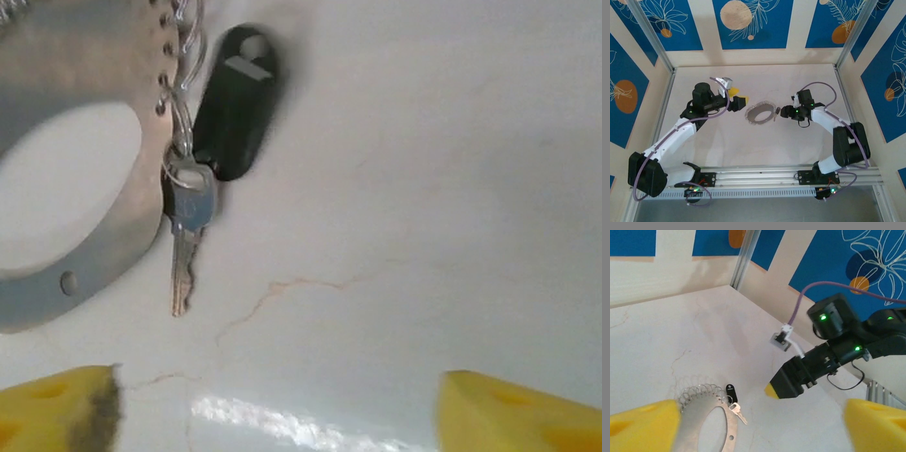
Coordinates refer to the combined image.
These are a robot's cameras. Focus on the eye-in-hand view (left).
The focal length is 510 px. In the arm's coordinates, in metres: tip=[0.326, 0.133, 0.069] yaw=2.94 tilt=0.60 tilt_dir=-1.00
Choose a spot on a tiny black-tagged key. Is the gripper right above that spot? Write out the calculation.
Tiny black-tagged key: pixel (236, 101)
Spot straight below the gripper: (361, 321)
Gap right in the picture ≈ -0.036 m
Gap up in the picture ≈ 0.062 m
Picture right, in the arm's axes = (cos(yaw), sin(yaw)) = (cos(2.94), sin(2.94)) = (-0.980, 0.200)
Picture up, in the arm's axes = (-sin(yaw), cos(yaw)) = (-0.200, -0.980)
Move = gap right × picture right + gap up × picture up = -0.036 × (-0.980, 0.200) + 0.062 × (-0.200, -0.980) = (0.023, -0.068) m
Target = tip + move = (0.326, 0.133) + (0.023, -0.068) = (0.349, 0.065) m
Length of the move = √(0.023² + (-0.068)²) = 0.072 m
Lined up (within 0.02 m)? 0.072 ≥ 0.02, so no
